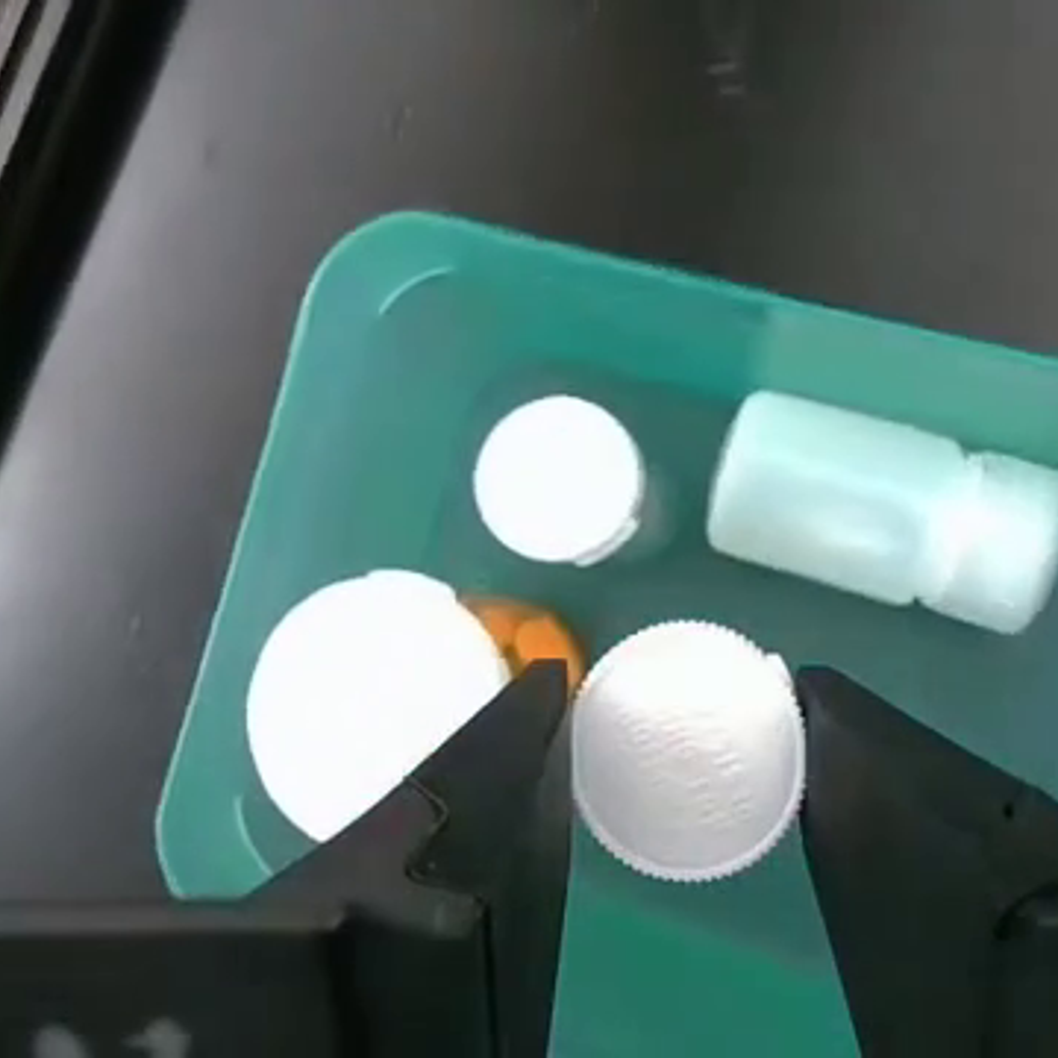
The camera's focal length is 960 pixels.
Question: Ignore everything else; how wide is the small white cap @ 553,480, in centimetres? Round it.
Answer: 3 centimetres.

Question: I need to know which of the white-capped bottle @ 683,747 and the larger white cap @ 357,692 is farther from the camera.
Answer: The larger white cap.

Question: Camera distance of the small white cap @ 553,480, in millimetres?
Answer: 149 millimetres.

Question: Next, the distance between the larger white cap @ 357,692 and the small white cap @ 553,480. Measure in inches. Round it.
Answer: 2 inches.

